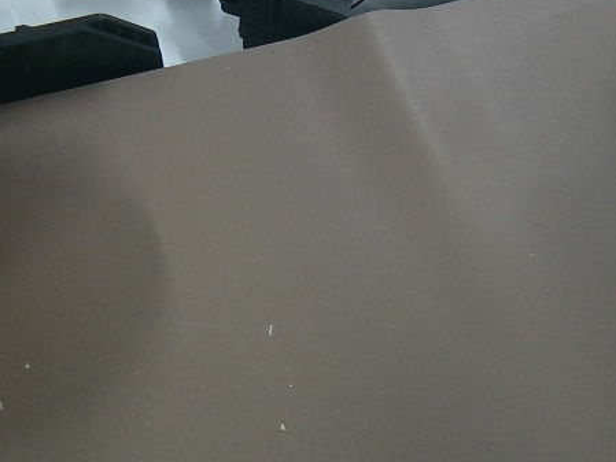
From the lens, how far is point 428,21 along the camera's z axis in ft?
1.629

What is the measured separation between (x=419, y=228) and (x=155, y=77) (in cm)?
21.4

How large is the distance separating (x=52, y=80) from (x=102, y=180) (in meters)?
0.080

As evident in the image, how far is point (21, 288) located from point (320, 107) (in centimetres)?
23.3

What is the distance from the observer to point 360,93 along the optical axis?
46.9 centimetres

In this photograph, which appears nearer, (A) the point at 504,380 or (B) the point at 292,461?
(B) the point at 292,461

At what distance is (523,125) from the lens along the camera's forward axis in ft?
1.570

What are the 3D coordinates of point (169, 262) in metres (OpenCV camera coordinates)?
(-0.089, 0.020, 0.413)

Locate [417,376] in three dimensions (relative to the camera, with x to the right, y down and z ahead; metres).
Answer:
(0.071, 0.094, 0.411)

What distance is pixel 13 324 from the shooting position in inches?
15.34

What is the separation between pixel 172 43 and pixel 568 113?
13.69 inches

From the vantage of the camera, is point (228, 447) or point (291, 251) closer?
point (228, 447)

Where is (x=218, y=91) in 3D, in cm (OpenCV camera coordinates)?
(-6.3, -10.0, 45.5)

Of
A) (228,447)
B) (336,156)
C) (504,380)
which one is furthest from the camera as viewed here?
(336,156)

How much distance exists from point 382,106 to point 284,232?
0.123 m

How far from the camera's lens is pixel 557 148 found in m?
0.476

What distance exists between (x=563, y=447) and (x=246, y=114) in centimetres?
30.7

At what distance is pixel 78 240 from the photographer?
41.0 centimetres

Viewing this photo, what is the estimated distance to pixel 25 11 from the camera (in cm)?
57.3

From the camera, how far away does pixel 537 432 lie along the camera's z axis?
40.9 cm

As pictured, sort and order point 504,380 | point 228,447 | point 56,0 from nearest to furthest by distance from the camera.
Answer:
point 228,447
point 504,380
point 56,0

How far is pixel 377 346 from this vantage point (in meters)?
0.413
